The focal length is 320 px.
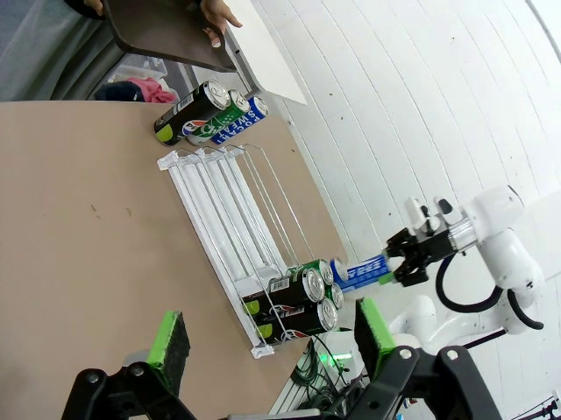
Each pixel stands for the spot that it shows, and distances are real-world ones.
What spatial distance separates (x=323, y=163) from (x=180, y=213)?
1715 millimetres

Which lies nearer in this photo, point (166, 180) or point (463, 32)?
point (166, 180)

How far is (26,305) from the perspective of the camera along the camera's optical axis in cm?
24.1

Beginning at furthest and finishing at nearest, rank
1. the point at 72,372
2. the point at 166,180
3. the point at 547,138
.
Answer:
1. the point at 547,138
2. the point at 166,180
3. the point at 72,372

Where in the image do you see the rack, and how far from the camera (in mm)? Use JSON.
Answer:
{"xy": [220, 187], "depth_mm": 611}

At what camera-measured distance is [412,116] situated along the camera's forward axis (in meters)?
1.829

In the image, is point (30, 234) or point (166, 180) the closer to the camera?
point (30, 234)

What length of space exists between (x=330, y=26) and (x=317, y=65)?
0.955 ft

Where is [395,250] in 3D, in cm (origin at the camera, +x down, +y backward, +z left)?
(7.9, -64.3, -24.7)

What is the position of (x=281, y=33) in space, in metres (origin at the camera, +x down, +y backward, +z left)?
(-1.261, -1.983, -0.015)

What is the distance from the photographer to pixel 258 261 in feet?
2.063

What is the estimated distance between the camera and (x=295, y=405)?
30.81 inches

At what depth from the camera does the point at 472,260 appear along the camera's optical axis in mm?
1815

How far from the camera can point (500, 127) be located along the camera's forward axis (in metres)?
1.621

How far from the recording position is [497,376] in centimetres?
184.5

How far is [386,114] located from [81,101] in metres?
1.847

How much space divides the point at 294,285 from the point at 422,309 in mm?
672

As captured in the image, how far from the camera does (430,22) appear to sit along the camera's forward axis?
161.3cm
